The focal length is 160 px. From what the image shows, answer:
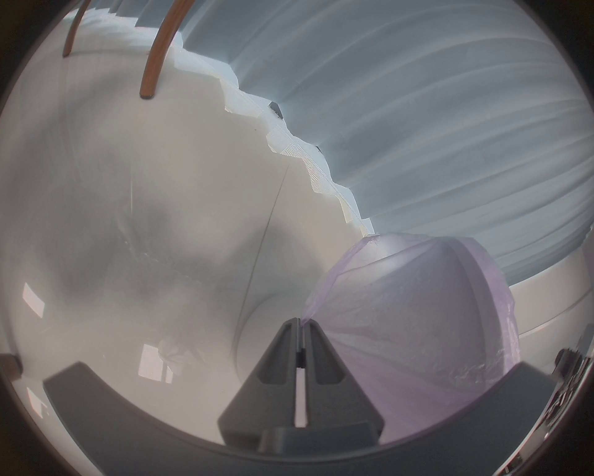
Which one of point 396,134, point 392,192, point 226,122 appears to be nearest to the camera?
point 226,122

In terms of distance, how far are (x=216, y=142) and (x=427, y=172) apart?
2.043ft

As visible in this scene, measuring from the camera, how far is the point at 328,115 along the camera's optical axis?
1.105 feet

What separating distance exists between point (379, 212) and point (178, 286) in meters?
0.641

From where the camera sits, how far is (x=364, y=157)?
42.0 centimetres

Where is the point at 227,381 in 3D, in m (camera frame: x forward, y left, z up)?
(0.151, 0.088, -0.179)

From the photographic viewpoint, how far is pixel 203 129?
22.7 centimetres

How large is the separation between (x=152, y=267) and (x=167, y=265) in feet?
0.056

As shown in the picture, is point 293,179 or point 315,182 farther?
point 315,182

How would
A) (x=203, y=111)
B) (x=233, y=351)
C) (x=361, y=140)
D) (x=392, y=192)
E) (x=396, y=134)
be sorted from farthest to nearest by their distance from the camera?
(x=392, y=192) → (x=361, y=140) → (x=396, y=134) → (x=203, y=111) → (x=233, y=351)

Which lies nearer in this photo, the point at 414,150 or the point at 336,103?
the point at 336,103

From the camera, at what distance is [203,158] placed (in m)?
0.218

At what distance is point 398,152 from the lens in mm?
366

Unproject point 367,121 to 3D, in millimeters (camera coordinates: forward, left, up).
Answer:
(369, -198, 331)

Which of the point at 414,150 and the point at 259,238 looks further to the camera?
the point at 414,150

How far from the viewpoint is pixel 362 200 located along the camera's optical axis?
59.7cm

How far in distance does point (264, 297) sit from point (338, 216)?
38.1cm

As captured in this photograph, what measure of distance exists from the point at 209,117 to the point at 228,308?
34.0 centimetres

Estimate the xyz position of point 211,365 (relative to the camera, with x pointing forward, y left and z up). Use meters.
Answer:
(0.146, 0.102, -0.151)

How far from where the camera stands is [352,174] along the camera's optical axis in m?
0.462

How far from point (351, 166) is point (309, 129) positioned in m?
0.167

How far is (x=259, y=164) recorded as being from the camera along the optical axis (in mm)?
312

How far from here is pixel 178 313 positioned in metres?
0.144
